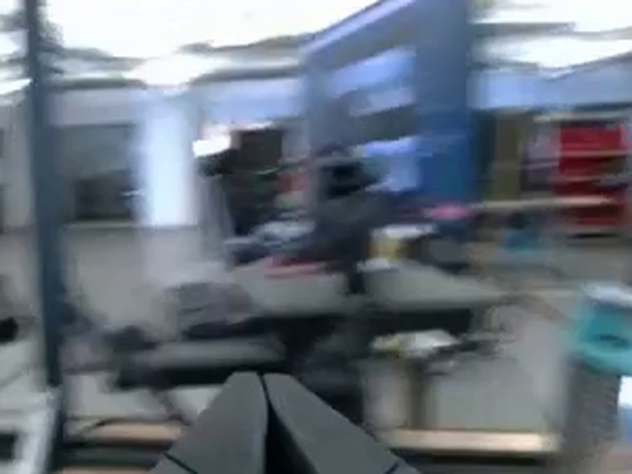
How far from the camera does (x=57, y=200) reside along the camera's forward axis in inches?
32.24

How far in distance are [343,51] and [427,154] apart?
11.73 inches

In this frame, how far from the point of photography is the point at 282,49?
4.92 meters

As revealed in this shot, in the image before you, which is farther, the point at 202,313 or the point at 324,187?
the point at 202,313

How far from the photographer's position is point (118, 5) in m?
4.61

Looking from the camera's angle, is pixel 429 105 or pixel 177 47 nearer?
pixel 429 105

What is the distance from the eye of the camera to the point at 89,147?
4.89 meters

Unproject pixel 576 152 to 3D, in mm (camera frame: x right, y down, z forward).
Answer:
(1850, -602, 5425)

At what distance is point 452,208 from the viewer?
1.14 meters

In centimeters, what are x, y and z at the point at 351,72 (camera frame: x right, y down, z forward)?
(5.8, -30.2, 132.1)

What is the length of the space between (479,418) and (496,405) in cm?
21.8

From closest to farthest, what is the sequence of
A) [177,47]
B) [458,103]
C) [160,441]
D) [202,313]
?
[160,441]
[458,103]
[202,313]
[177,47]

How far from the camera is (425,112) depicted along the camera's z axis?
1.18 metres

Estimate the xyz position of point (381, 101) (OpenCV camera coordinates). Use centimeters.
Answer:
(10.7, -23.5, 126.0)

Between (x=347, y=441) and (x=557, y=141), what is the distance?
5.65 metres

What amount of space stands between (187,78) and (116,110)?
0.57m

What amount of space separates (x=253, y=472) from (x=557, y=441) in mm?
791

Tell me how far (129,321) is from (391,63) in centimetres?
65.6

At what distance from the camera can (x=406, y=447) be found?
3.032ft

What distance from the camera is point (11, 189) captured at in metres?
4.46

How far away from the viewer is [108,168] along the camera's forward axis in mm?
4914

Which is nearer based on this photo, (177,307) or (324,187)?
(324,187)

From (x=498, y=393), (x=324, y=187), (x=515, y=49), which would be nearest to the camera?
(x=324, y=187)
